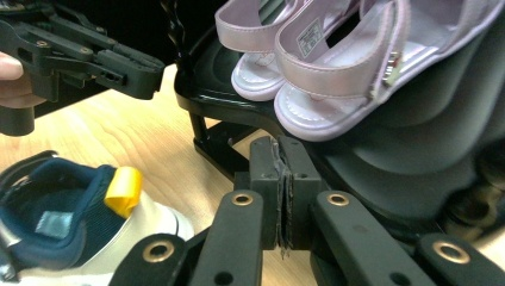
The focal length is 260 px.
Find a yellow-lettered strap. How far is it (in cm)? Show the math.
Location: (122, 199)
Edge pixels: (115, 212), (135, 168)
Span in the image = sqrt((135 - 115)**2 + (212 - 168)**2) = 48 px
Physical span ~ 3.1 cm
Depth = focal length * physical span / span in the image = 260 * 3.1 / 48 = 16.8 cm
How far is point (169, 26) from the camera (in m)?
0.24
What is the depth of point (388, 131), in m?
0.16
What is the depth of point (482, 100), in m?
0.14
